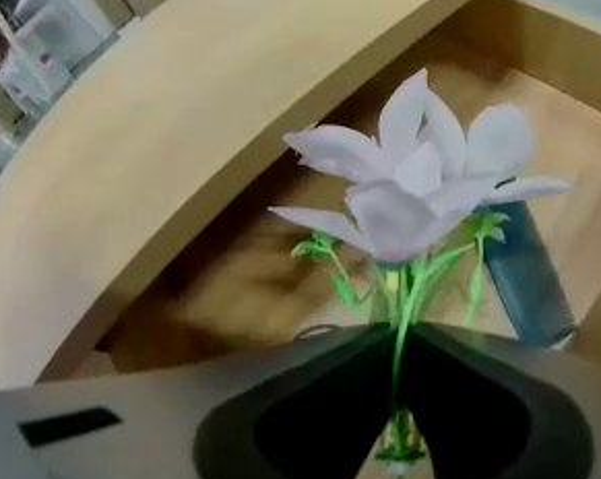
**Could you check if the spot at (x=548, y=44) is closer to the camera than 270mm? Yes or no?**
Yes

**Distance of the spot at (x=325, y=67) from camera < 70mm? Yes or no?**
No

**Distance of the spot at (x=191, y=29) from the lens?**
About 253mm

**How far away does the spot at (x=244, y=98) sit from the point where this was shot?**
About 146mm

**I'd like to know the distance between the spot at (x=232, y=52) and the spot at (x=153, y=93).**
About 70mm

**For my depth test, please say which of the spot at (x=153, y=93) and the spot at (x=232, y=52) is the farther object.**
The spot at (x=153, y=93)

**Looking at this photo, what's the depth of the spot at (x=337, y=65)?**
About 123mm

**How far apart, point to point, are the spot at (x=548, y=44) and the spot at (x=325, y=67)?**
About 172mm

